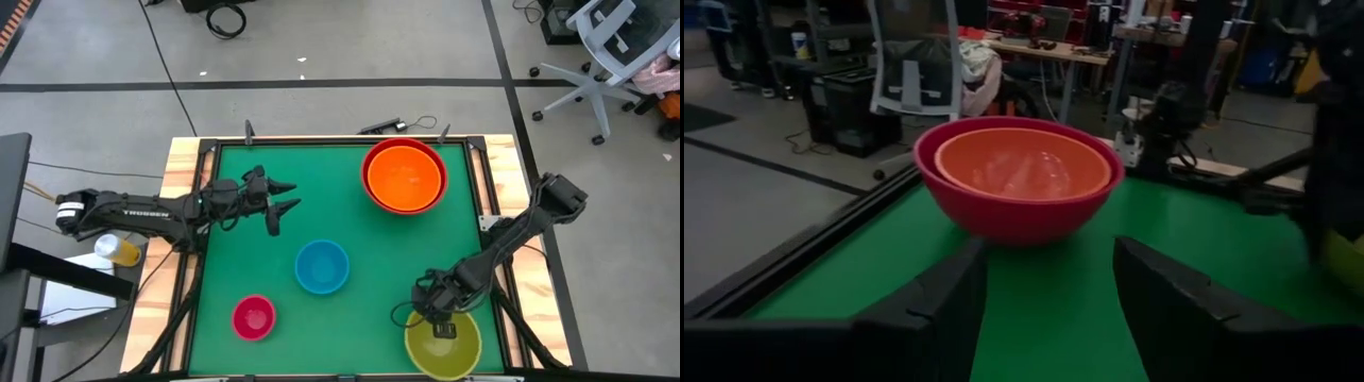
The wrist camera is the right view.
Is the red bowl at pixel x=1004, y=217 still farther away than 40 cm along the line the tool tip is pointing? No
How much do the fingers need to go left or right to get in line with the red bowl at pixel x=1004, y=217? Roughly 1.3 in left.
